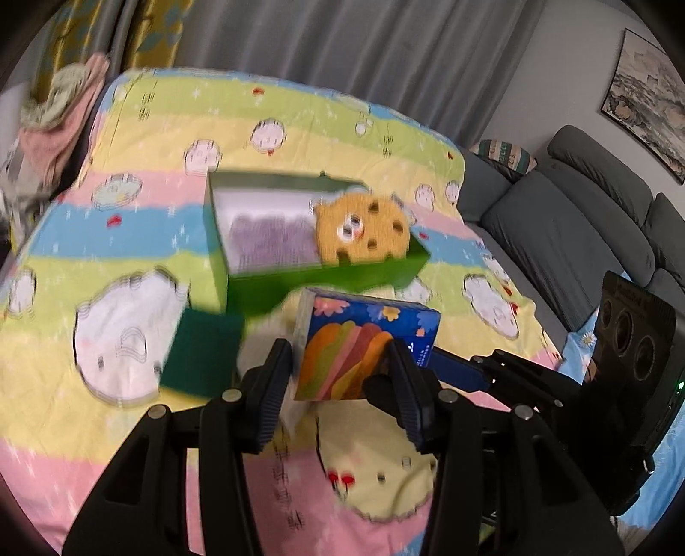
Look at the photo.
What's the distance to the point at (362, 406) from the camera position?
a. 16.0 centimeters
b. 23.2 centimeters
b

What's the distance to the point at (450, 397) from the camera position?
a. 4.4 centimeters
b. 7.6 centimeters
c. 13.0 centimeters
b

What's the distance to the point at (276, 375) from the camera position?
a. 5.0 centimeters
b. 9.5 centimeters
b

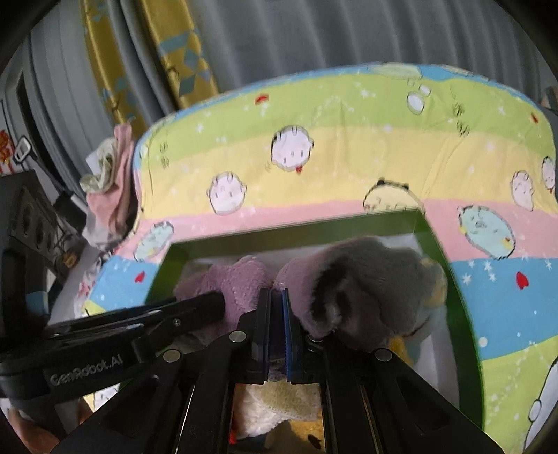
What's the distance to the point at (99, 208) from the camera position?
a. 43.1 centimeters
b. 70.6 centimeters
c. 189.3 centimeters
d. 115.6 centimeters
a

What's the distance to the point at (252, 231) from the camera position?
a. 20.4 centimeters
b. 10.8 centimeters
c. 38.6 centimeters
a

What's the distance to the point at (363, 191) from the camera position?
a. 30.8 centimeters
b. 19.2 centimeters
a

